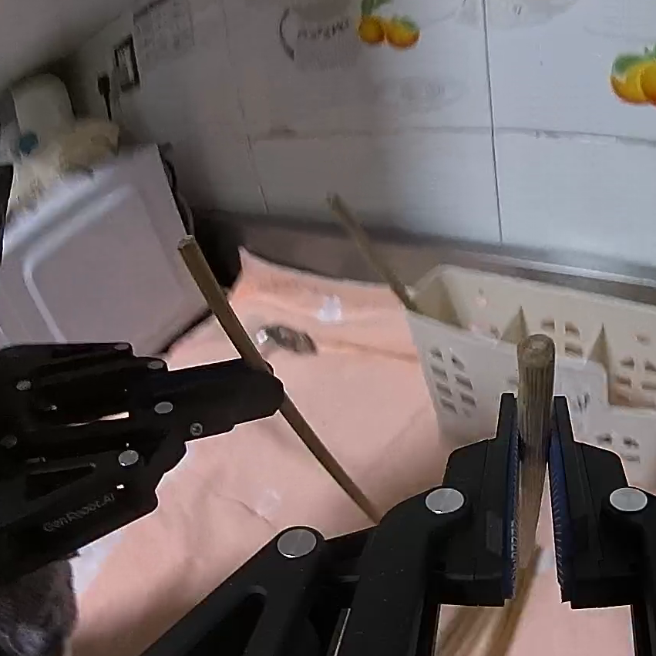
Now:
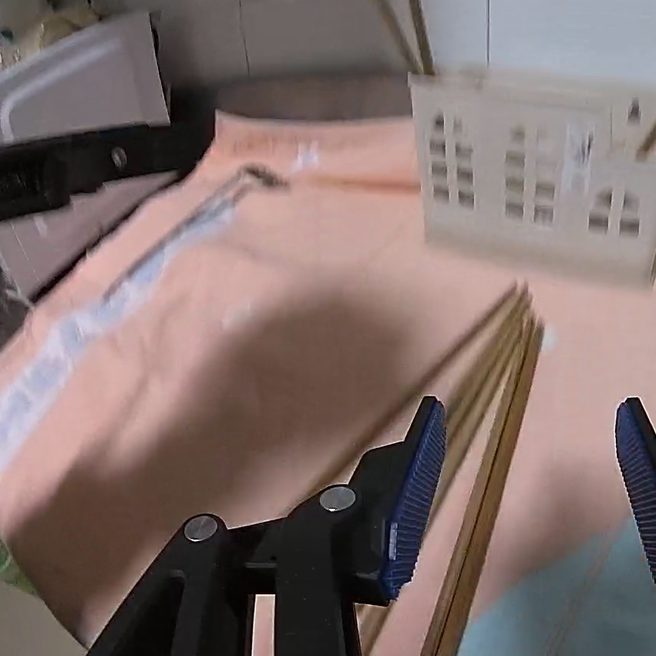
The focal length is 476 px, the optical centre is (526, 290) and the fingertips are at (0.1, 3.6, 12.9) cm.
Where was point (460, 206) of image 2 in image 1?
[467, 418]
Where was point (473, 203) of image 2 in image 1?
[478, 420]
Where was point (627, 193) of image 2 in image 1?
[626, 438]
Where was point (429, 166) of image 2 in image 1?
[434, 383]
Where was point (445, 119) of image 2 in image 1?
[442, 353]
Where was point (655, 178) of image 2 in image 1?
out of view
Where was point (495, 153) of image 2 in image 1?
[492, 392]
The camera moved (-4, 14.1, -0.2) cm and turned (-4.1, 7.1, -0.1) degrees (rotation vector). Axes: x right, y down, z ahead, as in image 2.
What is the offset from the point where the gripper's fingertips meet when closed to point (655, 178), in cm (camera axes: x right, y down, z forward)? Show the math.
Match in image 1: out of view, so can't triangulate
Estimated depth ≈ 30.2 cm
Right of the camera ≈ 8.6 cm
Down from the camera ≈ -7.5 cm
From the fingertips = (right, down, depth) − fingertips = (8.6, -7.5, 30.2) − (0.1, 3.6, 12.9) = (8.5, -11.1, 17.3) cm
Between the fingers? no
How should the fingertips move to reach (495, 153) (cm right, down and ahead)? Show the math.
Match in image 1: (492, 392)
Lens distortion: small
With the camera's turn undone = (492, 392) rotated by (4.1, -7.1, 0.1) degrees = (433, 358)
Disparity in y = 358 − 153 = 205 px
Pixels from centre = 358 − 290 = 68 px
Depth = (focal length × move down − pixels from centre × move ahead) / disparity = (476 × 14.1 − 68 × (-0.2)) / 205 = (6711.6 − (-13.6)) / 205 = 6725.2 / 205 = 32.8 cm
Right of the camera ≈ -2.2 cm
Down from the camera ≈ -9.7 cm
From the fingertips = (right, down, depth) − fingertips = (-2.2, -9.7, 32.8) − (0.1, 3.6, 12.9) = (-2.3, -13.3, 19.9) cm
Between the fingers? no
